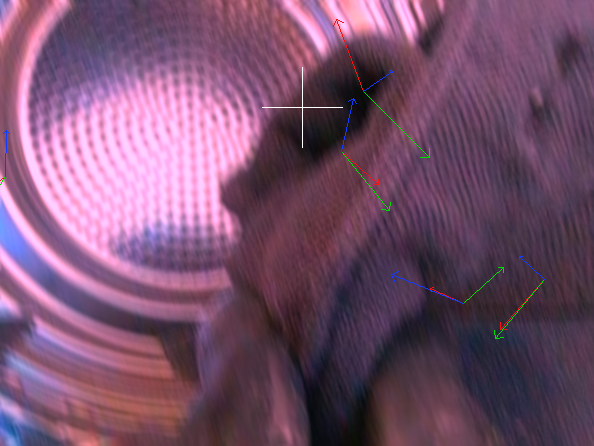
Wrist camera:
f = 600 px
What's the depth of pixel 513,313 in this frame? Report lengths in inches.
3.7
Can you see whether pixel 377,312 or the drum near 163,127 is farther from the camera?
drum near 163,127
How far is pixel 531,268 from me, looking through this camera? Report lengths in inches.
3.5
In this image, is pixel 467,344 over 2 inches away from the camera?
yep
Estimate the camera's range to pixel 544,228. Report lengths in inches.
3.4
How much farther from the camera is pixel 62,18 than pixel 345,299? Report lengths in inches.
19.6
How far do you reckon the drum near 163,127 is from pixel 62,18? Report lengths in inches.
5.4
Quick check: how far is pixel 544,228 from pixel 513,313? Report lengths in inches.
0.6
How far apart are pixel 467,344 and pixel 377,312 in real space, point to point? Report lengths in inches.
1.2
